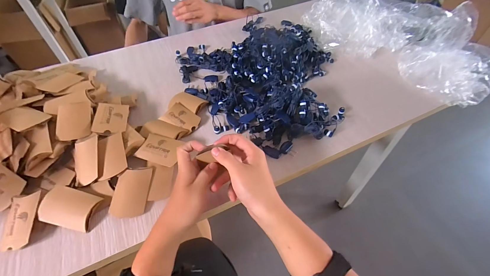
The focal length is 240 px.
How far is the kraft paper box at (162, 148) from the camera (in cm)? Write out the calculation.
Endpoints: (136, 151), (176, 162)
True size ~ 7.7 cm
Size in the image = sqrt((176 - 136)**2 + (162 - 151)**2) = 41 px
Depth = focal length * true size / size in the image = 240 * 7.7 / 41 = 45.1 cm
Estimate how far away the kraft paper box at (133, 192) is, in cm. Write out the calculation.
Endpoints: (136, 169), (124, 218)
True size ~ 8.6 cm
Size in the image = sqrt((136 - 124)**2 + (218 - 169)**2) = 50 px
Depth = focal length * true size / size in the image = 240 * 8.6 / 50 = 41.3 cm
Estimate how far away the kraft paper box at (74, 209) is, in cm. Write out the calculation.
Endpoints: (41, 201), (90, 216)
True size ~ 8.4 cm
Size in the image = sqrt((90 - 41)**2 + (216 - 201)**2) = 51 px
Depth = focal length * true size / size in the image = 240 * 8.4 / 51 = 39.5 cm
